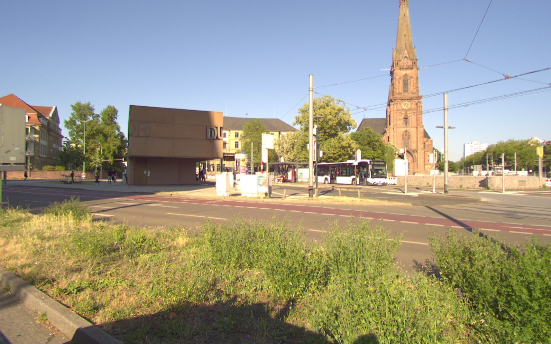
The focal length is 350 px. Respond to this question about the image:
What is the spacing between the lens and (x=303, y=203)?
16367 millimetres

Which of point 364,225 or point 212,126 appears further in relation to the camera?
point 212,126

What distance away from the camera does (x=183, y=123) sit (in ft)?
112

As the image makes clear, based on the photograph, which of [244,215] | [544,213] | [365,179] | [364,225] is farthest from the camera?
[365,179]

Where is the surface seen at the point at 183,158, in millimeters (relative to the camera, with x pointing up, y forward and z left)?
(1327, 34031, 9188)

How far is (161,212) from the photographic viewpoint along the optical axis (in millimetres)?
13091

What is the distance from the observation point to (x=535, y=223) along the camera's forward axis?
11087 mm

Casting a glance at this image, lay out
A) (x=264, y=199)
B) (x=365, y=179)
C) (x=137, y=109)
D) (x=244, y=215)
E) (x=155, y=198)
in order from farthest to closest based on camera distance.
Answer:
(x=365, y=179)
(x=137, y=109)
(x=155, y=198)
(x=264, y=199)
(x=244, y=215)

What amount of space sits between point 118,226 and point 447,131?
23414 millimetres

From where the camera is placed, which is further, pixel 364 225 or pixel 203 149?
pixel 203 149

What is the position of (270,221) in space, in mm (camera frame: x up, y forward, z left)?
(-1491, 10821, 163)

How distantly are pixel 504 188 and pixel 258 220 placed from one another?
33.9m

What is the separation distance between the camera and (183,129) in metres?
34.1

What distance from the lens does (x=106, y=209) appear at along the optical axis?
1446 centimetres

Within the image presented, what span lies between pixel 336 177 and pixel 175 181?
1912 centimetres

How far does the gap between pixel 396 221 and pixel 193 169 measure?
3041 centimetres

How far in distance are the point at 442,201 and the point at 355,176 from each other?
1549 centimetres

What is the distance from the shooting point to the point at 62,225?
8751 millimetres

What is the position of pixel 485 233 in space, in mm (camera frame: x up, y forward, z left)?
(-1531, 9015, -5354)

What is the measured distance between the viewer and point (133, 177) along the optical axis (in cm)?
3552

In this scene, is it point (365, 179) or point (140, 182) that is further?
point (365, 179)

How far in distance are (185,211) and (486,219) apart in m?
10.7

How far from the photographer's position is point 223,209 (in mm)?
14051
